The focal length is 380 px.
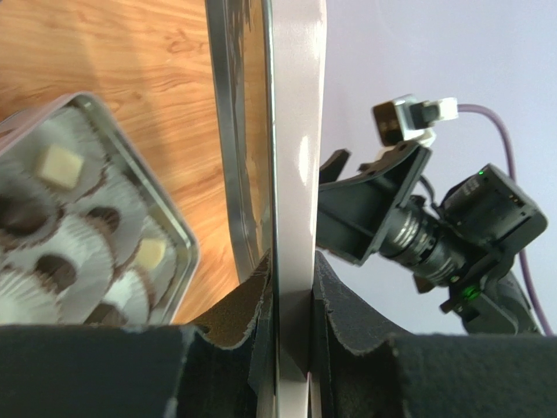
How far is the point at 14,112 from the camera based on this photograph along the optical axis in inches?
11.14

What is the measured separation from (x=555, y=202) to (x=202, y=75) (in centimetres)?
58.3

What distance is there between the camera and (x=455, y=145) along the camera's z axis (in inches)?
24.17

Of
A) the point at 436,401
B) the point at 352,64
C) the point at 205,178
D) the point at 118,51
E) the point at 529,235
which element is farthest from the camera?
the point at 352,64

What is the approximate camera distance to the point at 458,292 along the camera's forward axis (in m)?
0.335

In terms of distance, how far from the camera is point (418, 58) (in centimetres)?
59.0

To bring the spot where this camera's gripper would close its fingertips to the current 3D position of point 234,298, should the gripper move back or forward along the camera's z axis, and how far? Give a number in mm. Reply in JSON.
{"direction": "back", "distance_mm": 53}

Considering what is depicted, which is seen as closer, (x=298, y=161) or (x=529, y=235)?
(x=298, y=161)

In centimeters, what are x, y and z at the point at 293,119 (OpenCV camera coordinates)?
(0.4, -2.1, 8.8)

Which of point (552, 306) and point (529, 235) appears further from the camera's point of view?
point (552, 306)

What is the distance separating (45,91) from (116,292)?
6.74 inches

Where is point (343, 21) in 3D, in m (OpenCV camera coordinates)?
(0.106, -0.307, 0.612)

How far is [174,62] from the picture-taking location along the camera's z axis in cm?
46.8

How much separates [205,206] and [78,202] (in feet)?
0.697

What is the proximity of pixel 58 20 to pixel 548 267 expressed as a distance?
761 millimetres

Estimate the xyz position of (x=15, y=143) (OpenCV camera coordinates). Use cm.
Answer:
(-15.3, -3.8, 22.6)

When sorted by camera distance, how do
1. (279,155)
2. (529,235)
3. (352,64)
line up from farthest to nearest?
(352,64)
(529,235)
(279,155)

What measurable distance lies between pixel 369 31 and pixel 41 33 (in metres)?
0.470

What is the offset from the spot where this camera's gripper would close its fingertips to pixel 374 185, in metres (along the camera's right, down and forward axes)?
(0.064, -0.038, 0.123)

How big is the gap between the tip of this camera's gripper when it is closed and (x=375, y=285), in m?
0.654

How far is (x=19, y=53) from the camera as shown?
0.292 m

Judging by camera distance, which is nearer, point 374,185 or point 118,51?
point 374,185

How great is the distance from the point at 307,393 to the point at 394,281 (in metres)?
0.669

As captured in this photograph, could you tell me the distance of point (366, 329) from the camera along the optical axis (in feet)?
0.244

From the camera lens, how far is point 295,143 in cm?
9.0

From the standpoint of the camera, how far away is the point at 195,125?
493 millimetres

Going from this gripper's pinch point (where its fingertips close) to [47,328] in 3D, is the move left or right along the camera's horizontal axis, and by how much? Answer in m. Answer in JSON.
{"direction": "left", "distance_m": 0.027}
